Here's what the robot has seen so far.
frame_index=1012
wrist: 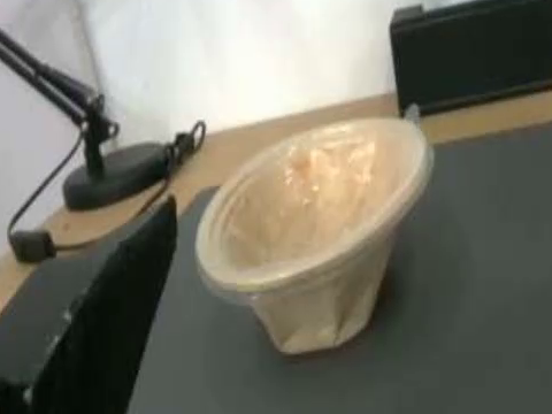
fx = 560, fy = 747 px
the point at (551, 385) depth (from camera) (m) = 0.27
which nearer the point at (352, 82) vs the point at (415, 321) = point at (415, 321)
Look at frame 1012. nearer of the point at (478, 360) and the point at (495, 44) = point at (478, 360)
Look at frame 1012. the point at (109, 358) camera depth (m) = 0.10
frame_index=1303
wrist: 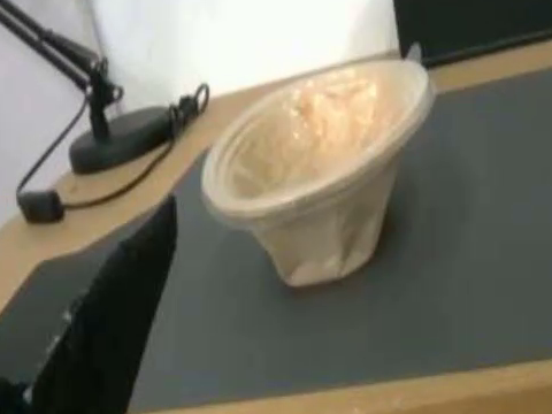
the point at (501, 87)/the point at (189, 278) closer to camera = point at (189, 278)
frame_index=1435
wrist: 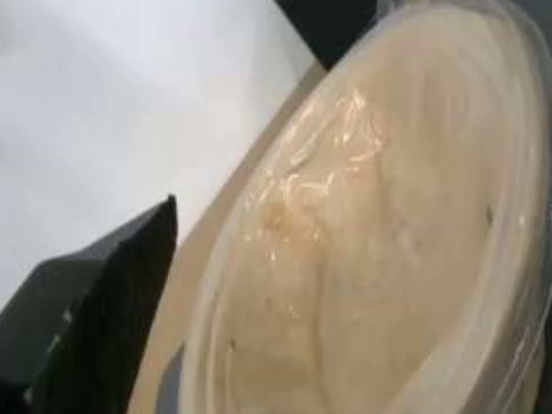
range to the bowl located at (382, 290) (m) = 0.22
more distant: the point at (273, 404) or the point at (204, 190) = point at (204, 190)
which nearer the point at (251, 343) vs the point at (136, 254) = point at (136, 254)
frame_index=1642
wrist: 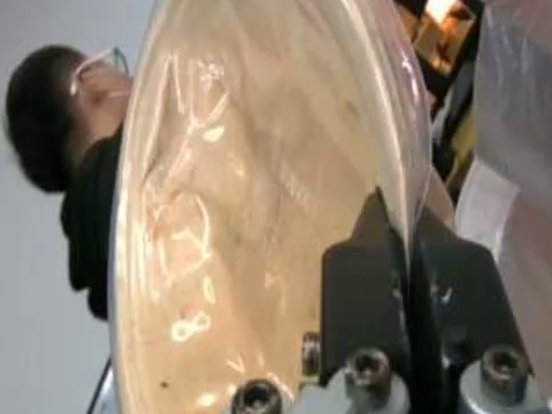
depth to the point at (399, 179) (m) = 0.13
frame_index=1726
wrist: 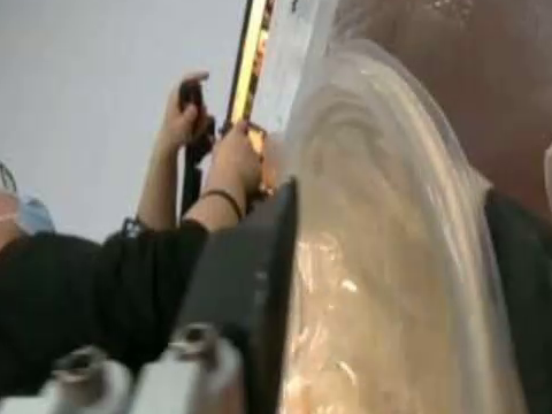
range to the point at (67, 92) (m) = 3.31
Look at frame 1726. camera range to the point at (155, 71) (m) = 3.41
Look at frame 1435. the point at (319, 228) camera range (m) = 0.26
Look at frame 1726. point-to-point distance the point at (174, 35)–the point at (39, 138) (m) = 0.88
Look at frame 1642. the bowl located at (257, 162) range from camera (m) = 0.21
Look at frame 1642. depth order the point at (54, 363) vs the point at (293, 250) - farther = point at (54, 363)
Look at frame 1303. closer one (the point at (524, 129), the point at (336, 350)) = point at (336, 350)
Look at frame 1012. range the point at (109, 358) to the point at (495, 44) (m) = 0.64
